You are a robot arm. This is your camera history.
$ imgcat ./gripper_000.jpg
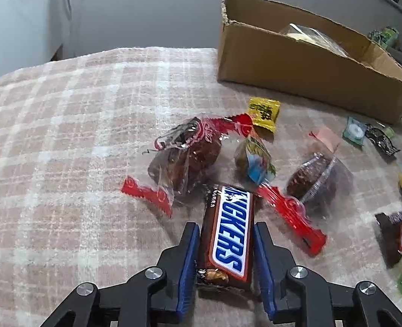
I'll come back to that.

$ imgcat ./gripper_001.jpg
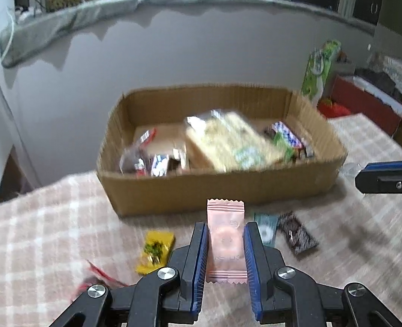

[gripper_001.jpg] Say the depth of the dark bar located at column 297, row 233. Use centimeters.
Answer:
20.7 cm
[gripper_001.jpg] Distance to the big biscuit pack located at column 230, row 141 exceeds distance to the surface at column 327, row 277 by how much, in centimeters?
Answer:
8.4 cm
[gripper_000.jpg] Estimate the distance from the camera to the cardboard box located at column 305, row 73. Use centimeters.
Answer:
19.6 cm
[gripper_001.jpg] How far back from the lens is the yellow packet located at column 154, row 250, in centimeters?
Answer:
19.6 cm
